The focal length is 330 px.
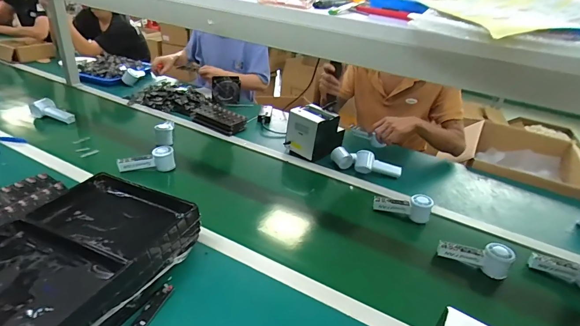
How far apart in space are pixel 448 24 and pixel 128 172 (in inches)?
34.55

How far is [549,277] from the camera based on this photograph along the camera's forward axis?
0.753 metres

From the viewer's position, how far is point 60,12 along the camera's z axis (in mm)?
1305

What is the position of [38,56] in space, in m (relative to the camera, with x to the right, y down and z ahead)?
(-1.265, -0.535, 1.640)

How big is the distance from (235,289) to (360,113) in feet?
3.330

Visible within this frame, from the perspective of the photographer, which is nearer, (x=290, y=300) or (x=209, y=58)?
(x=290, y=300)

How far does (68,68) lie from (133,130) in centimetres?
75.7

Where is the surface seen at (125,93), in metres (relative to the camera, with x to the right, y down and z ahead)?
(-0.735, -0.311, 1.461)

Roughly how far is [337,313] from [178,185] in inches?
23.44

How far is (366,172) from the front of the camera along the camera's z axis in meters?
1.036

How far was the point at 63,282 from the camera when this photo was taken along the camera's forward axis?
53.3 centimetres

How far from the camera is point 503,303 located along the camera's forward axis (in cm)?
72.8

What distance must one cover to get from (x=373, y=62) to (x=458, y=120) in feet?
2.439

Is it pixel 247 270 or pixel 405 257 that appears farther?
pixel 405 257

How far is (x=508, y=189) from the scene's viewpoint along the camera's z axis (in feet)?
3.456

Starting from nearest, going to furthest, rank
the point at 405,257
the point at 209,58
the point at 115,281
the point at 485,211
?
the point at 115,281 → the point at 405,257 → the point at 485,211 → the point at 209,58

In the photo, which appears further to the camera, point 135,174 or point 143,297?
point 135,174

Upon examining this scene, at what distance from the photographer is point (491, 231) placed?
0.864 m

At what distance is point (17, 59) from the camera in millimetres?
1612

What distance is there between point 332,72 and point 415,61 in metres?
0.661

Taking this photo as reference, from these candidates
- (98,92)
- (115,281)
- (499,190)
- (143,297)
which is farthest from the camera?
(98,92)

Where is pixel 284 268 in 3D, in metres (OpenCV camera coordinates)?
(-0.011, 0.222, 0.684)

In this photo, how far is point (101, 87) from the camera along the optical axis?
146.6 centimetres
